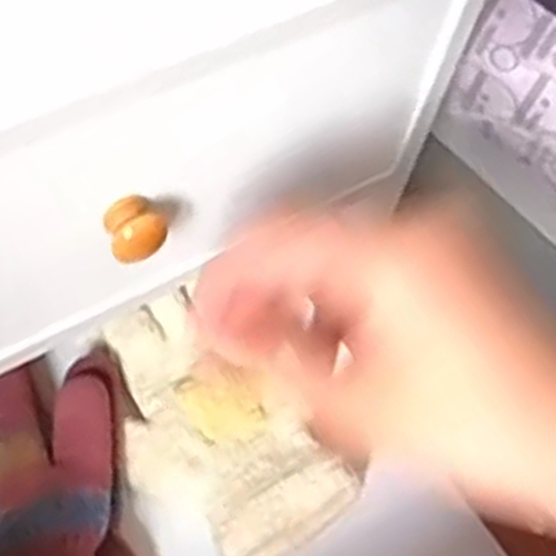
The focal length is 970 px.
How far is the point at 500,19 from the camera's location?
46.6 centimetres

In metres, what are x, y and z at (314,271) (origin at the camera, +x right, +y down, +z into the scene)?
(0.011, -0.003, 0.313)

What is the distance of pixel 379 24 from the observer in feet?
1.249

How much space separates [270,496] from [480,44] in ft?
0.782

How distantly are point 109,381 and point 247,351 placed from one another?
171 mm

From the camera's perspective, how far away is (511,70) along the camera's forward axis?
481mm

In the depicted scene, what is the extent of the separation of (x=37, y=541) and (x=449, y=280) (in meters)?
0.235

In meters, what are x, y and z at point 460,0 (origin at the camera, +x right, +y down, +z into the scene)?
(0.070, -0.108, 0.379)

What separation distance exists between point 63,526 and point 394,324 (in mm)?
215

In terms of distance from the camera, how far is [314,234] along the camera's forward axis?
312 millimetres

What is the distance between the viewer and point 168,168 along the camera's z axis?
379mm

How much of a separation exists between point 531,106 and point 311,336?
23.1 cm

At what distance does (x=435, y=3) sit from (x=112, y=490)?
10.52 inches

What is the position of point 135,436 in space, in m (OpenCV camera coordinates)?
(-0.072, 0.079, 0.495)

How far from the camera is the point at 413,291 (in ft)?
1.004

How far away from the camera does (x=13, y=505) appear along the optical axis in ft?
1.512

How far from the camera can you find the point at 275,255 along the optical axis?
1.045 ft

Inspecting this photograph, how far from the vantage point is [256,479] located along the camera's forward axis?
47.8 centimetres
